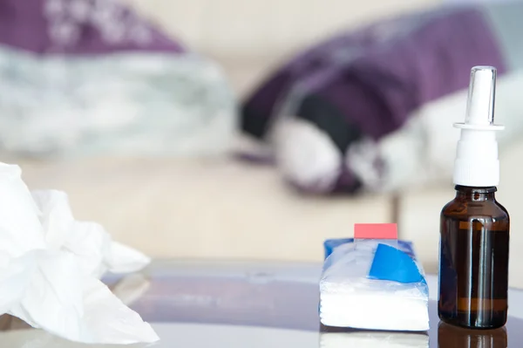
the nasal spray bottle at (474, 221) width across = 2.9 cm
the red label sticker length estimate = 2.0 cm
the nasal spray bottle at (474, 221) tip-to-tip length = 11.4 cm
